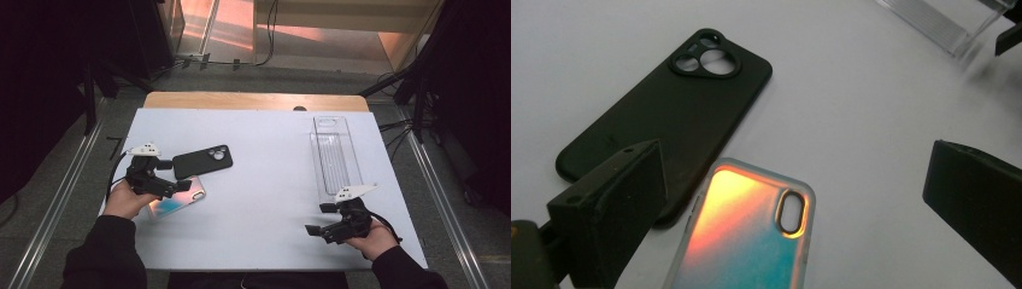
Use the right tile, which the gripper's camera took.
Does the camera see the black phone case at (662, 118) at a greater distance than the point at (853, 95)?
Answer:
no
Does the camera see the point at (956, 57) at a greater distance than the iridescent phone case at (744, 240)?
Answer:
yes
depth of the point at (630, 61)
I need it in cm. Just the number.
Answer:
20.7
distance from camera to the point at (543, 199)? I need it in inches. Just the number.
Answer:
5.7
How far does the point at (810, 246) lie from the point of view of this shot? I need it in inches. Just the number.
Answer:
6.8
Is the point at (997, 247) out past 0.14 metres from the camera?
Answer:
no
